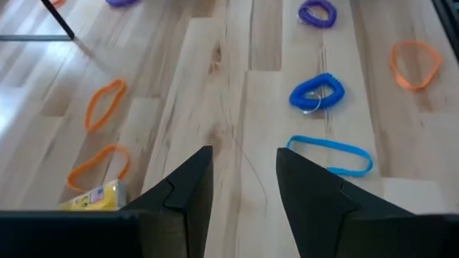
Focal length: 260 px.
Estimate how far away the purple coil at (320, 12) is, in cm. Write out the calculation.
Real span ≈ 5.0 cm
Edges: (300, 6), (335, 18)
Span in pixels = √((335 − 300)² + (18 − 6)²) = 37 px
Distance = focal length × real span ÷ span in pixels = 260 × 5.0 ÷ 37 = 35.1 cm
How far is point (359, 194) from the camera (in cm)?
6.6
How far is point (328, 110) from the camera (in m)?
0.267
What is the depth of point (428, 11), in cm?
31.5
